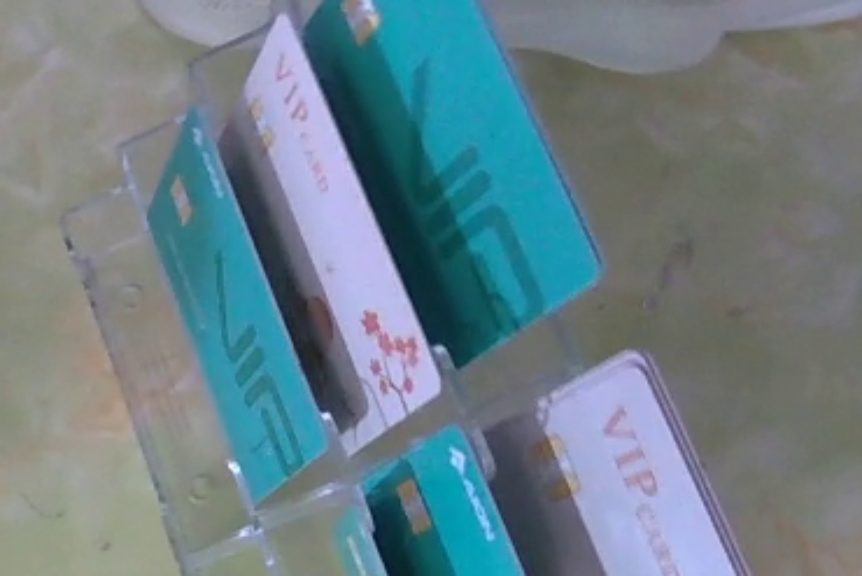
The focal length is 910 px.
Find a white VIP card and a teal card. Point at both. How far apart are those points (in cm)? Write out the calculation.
White VIP card: pixel (348, 308), depth ≈ 19.1 cm
Teal card: pixel (250, 362), depth ≈ 21.3 cm
Offset across the image ≈ 2.6 cm
Depth offset = 21.3 - 19.1 = 2.2 cm
Distance = sqrt(offset across the image^2 + depth offset^2) = sqrt(2.6^2 + 2.2^2) = 3.4 cm
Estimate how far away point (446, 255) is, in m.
0.18
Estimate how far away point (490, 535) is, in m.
0.17
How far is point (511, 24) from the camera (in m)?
0.25
